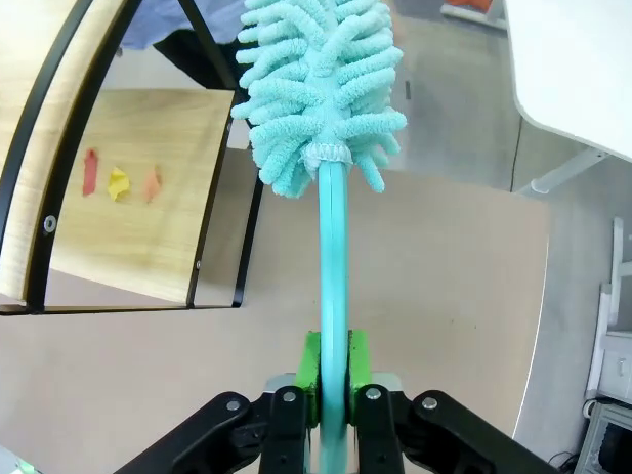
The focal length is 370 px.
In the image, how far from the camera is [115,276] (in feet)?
0.99

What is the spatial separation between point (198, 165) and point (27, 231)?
0.20m

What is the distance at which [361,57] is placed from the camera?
124 mm

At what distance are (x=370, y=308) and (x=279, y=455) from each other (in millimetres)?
379

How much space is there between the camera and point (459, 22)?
1.54 metres

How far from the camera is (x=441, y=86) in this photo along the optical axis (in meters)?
1.48

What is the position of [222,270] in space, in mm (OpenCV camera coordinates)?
(-120, 43, 462)

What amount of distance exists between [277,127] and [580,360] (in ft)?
5.83

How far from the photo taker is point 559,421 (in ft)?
4.10

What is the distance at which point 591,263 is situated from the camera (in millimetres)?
1345

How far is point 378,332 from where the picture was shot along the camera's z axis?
442 mm

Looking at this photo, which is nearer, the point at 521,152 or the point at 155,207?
the point at 155,207

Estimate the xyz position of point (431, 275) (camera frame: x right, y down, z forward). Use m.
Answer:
(0.147, 0.049, 0.449)

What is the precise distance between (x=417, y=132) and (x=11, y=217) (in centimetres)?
149.3

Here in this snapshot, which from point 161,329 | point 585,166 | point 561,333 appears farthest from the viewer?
point 561,333

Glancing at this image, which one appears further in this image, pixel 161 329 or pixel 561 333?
pixel 561 333

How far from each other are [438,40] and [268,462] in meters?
1.85

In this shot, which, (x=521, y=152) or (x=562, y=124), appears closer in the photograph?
(x=562, y=124)

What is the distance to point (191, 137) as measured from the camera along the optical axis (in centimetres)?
31.8

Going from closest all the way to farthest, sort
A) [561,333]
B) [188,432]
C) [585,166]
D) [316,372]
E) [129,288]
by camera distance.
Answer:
[188,432] < [316,372] < [129,288] < [585,166] < [561,333]

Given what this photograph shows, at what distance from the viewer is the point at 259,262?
1.514 feet

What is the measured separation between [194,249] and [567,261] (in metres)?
1.60

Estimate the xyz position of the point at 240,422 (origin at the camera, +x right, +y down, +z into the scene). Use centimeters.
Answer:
(-2.1, 5.2, 9.4)
